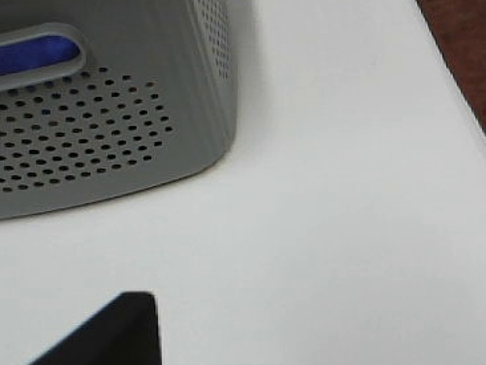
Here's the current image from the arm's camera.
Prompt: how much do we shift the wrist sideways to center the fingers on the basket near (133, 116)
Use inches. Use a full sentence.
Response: To line the gripper up with the basket near (133, 116), it needs to move 4.8 inches to the left.

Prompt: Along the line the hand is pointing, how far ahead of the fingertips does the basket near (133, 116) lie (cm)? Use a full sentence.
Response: The axial distance from the jaws to the basket near (133, 116) is 29.7 centimeters.

